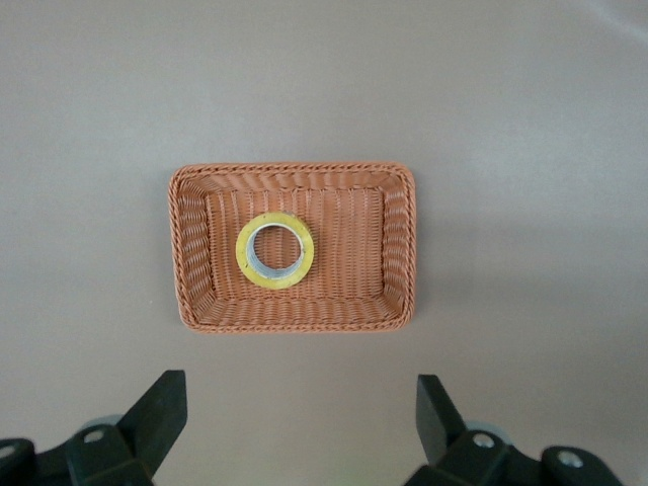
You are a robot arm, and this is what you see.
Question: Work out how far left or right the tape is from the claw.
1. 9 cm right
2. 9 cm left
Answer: 2.

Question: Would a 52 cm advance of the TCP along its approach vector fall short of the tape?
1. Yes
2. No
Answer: 2.

